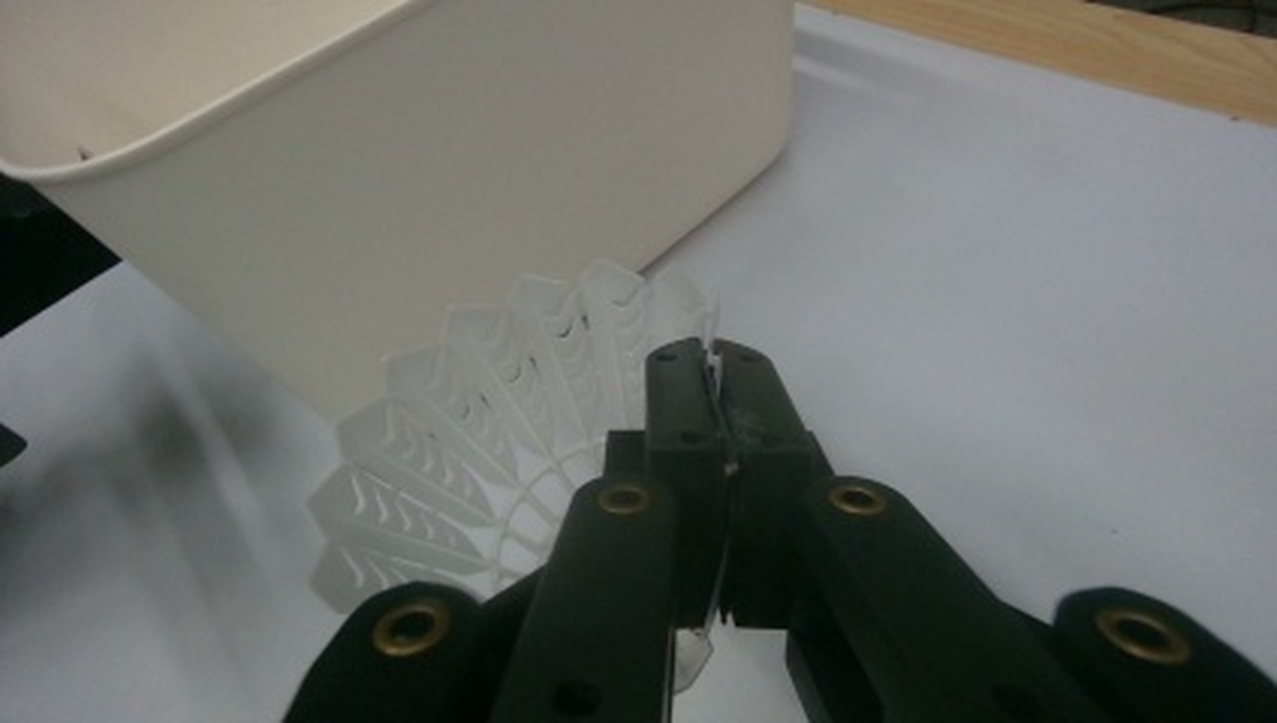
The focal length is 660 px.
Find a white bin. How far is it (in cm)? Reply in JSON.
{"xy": [335, 158], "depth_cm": 16.2}
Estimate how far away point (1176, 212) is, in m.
0.25
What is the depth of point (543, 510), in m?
0.17
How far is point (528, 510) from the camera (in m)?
0.17
